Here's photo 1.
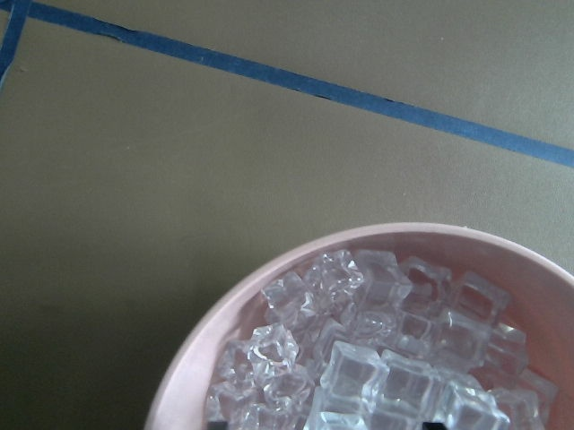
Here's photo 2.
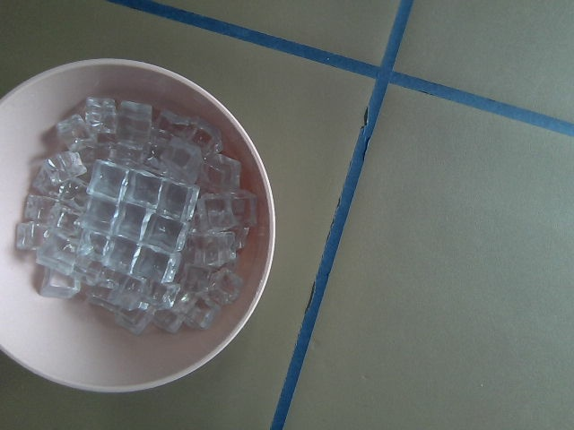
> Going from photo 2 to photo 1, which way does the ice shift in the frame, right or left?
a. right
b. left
a. right
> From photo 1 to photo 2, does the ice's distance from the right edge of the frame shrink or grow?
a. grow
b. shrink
a. grow
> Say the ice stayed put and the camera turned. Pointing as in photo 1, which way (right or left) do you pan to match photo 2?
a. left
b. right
b. right
